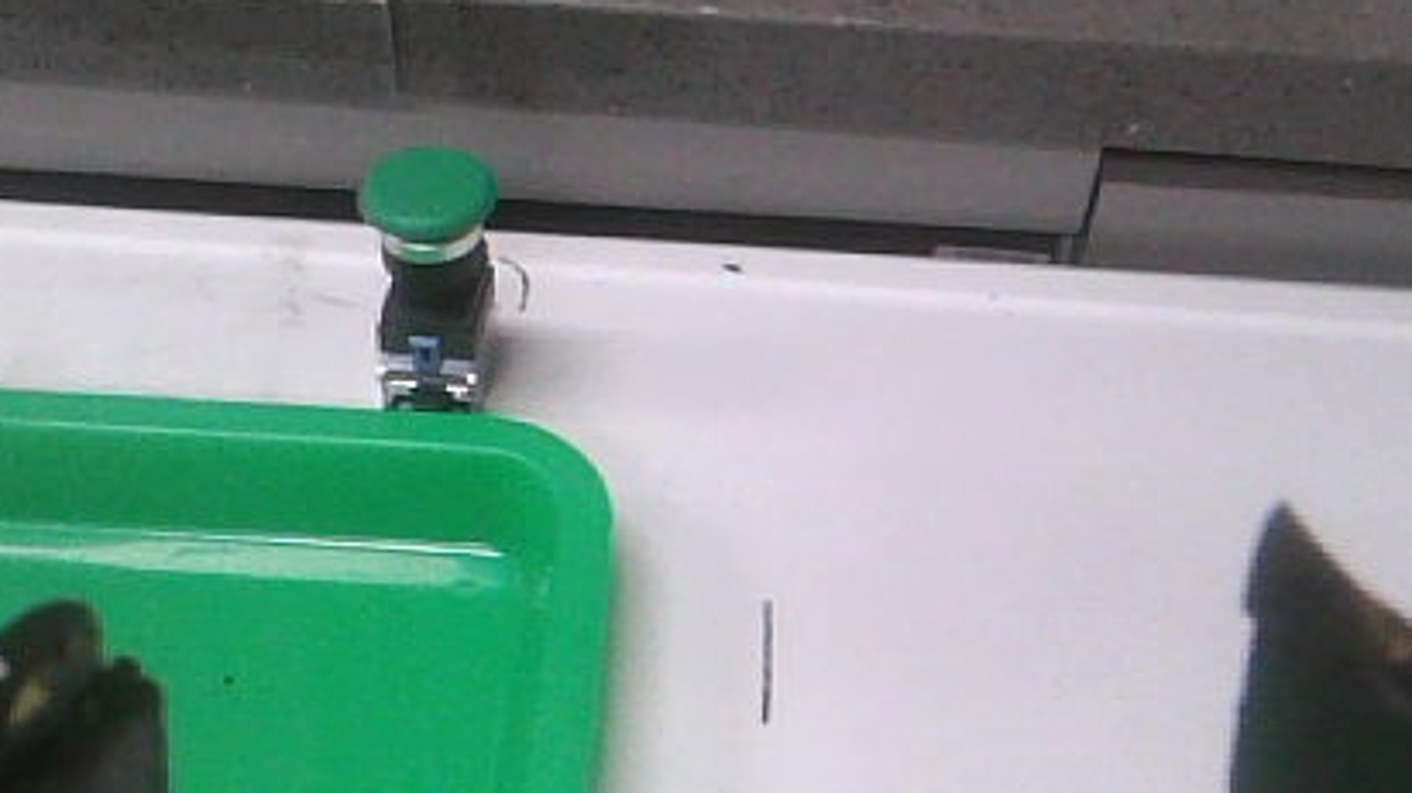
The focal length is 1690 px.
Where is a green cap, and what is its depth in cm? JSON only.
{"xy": [431, 193], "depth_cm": 46.8}
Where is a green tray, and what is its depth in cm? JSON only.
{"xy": [362, 599], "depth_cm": 45.1}
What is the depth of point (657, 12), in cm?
50.7
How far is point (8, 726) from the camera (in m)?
0.096
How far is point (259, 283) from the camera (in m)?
0.552
